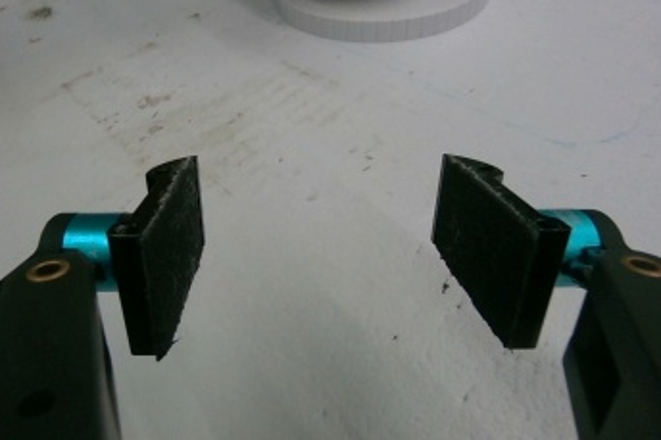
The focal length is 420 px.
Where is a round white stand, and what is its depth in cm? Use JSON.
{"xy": [431, 4], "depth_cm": 28.2}
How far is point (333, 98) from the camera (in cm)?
24.8
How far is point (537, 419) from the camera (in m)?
0.129
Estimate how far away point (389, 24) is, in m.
0.276
